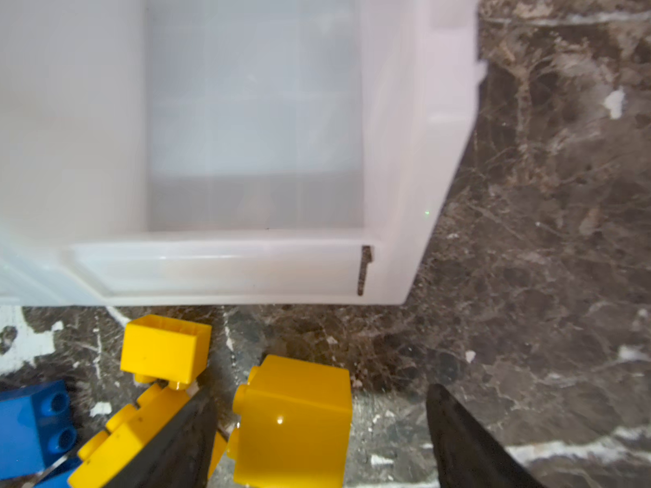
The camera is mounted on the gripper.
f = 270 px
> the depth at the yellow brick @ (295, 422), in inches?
Around 3.7 inches.
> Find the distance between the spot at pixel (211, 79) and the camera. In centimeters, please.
Looks like 12.4 centimeters.
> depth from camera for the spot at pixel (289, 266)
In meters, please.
I'd say 0.086 meters.
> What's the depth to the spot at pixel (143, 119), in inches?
Close to 4.7 inches.
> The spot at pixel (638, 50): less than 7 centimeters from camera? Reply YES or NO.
NO.
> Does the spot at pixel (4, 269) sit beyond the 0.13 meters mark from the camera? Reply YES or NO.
NO.
